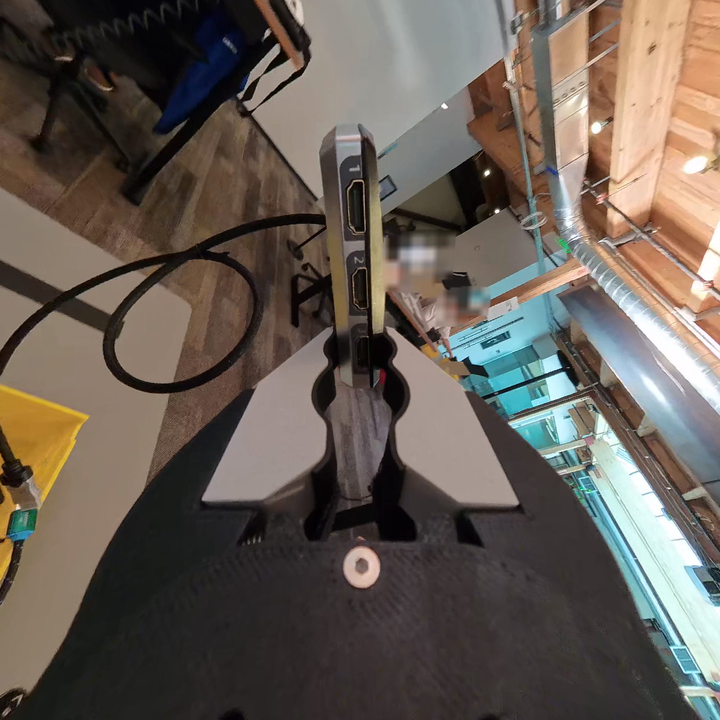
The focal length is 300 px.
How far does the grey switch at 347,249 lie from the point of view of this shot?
10.2 cm
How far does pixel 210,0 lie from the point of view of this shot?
107.6 cm
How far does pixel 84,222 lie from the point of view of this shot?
135.6 cm
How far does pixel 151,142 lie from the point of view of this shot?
199.3 cm
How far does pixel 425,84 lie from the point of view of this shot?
370.9 cm
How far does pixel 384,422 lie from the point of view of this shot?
336.9 cm
